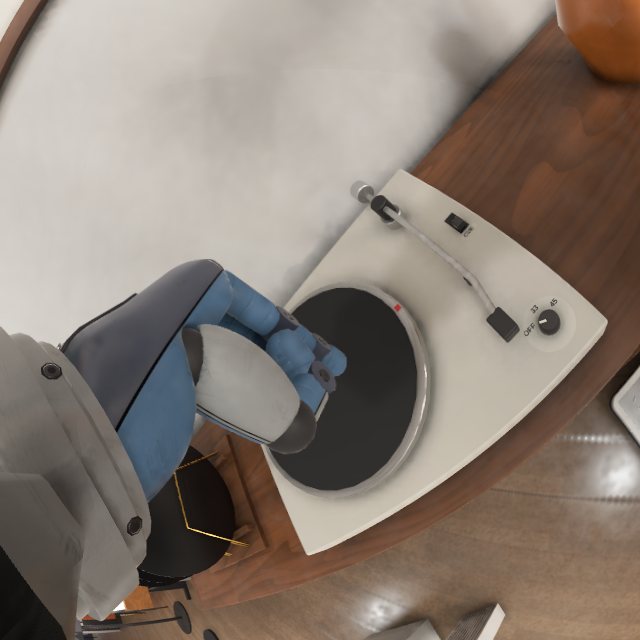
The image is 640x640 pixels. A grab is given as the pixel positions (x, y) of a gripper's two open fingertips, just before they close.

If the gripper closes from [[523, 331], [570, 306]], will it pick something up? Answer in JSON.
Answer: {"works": false, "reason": "blocked"}

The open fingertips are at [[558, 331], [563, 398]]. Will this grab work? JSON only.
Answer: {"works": false, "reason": "finger_hits_object"}

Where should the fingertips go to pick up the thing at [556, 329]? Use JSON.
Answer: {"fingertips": [[545, 300], [551, 348]]}

